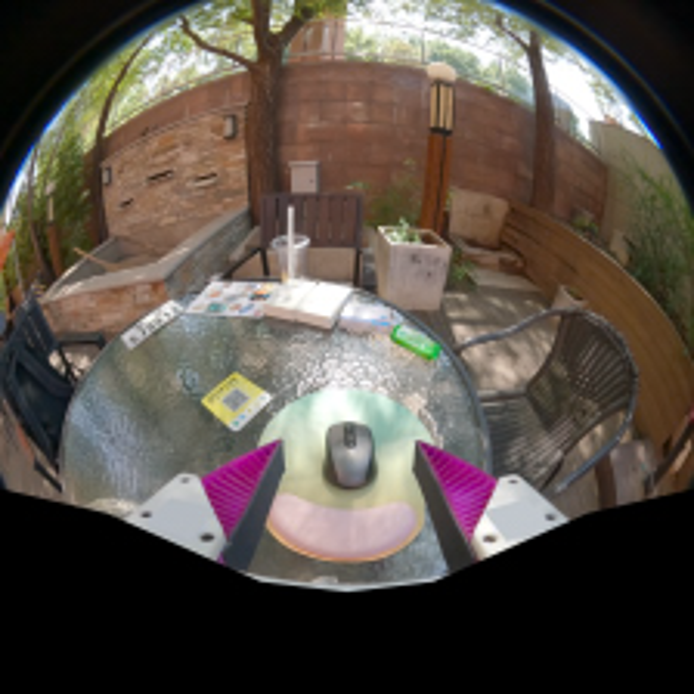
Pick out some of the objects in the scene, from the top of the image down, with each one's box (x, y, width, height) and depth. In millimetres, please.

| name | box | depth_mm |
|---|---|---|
| brown wooden chair | [223, 192, 139, 93] | 1161 |
| white square planter | [375, 226, 77, 84] | 1740 |
| clear plastic cup | [270, 235, 40, 47] | 589 |
| white open book | [263, 279, 90, 49] | 547 |
| colorful printed paper | [186, 282, 90, 37] | 601 |
| green plastic packet | [390, 325, 50, 34] | 489 |
| yellow QR code card | [201, 372, 72, 59] | 382 |
| round mouse pad | [257, 390, 177, 171] | 242 |
| gray computer mouse | [325, 421, 50, 69] | 295 |

